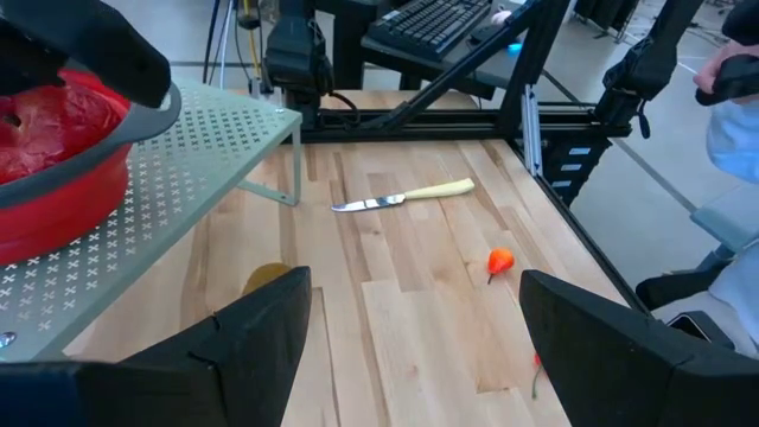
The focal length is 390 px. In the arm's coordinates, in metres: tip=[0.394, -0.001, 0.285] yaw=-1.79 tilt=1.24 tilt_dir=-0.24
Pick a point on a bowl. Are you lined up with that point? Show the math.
Bowl: at (53, 114)
Spot straight below the gripper: below the picture
Error right in the picture ≈ -0.194 m
Error up in the picture ≈ 0.128 m
Picture right, in the arm's axes = (cos(yaw), sin(yaw)) = (cos(-1.79), sin(-1.79)) = (-0.217, -0.976)
Picture up, in the arm's axes = (-sin(yaw), cos(yaw)) = (0.976, -0.217)
Move = error right · picture right + error up · picture up = -0.194 · (-0.217, -0.976) + 0.128 · (0.976, -0.217) = (0.167, 0.162) m
Goal = tip + move = (0.394, -0.001) + (0.167, 0.162) = (0.561, 0.161) m
Distance to move = √(0.167² + 0.162²) = 0.233 m
Lined up (within 0.02 m)? 0.233 ≥ 0.02, so no
